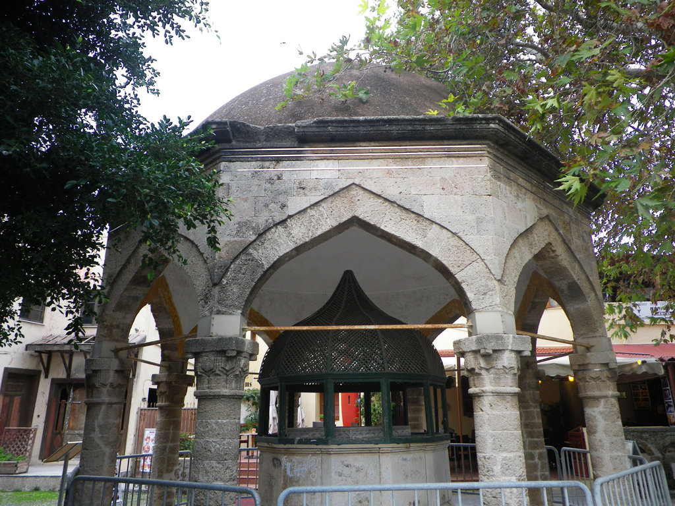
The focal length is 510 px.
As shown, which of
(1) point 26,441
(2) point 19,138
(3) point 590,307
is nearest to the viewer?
(2) point 19,138

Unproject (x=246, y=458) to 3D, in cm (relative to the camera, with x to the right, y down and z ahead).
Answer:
(-205, 463, 1152)

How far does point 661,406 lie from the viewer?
1153 cm

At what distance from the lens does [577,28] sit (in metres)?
7.45

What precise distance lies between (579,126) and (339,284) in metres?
3.67

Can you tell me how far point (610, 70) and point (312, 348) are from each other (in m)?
3.94

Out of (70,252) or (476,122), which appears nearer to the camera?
(70,252)

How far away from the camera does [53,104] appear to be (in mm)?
3572

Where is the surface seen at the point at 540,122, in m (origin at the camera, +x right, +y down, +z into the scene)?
(2.03, -1.31, 5.14)

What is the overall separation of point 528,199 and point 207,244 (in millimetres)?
3407

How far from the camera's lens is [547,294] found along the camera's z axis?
301 inches

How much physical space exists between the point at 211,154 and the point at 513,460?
407 centimetres

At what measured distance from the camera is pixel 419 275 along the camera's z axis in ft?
27.8

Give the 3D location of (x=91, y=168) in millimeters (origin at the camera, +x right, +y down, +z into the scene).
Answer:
(-1748, -601, 3639)

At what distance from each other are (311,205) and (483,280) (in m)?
1.80

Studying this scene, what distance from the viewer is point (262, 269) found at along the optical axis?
4.91 m

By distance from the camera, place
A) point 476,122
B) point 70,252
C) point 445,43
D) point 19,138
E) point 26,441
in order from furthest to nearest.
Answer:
point 26,441 > point 445,43 > point 476,122 > point 70,252 > point 19,138

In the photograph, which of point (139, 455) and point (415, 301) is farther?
point (415, 301)

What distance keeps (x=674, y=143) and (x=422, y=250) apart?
3.13 m

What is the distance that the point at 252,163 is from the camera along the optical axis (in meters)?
5.26

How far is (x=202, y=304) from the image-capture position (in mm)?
4906

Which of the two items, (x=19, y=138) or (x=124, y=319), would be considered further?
(x=124, y=319)

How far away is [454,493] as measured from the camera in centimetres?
719
